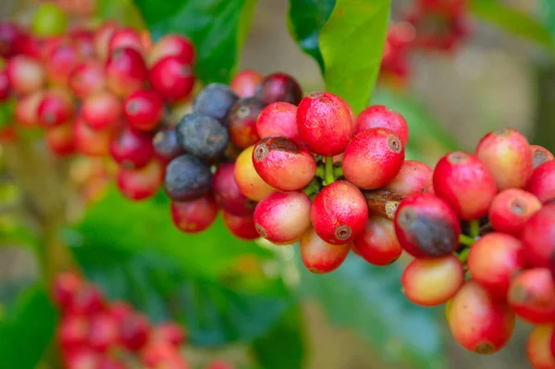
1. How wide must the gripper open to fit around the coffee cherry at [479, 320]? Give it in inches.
0.5 inches.
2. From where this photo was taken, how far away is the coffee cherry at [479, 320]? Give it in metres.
0.189 metres.
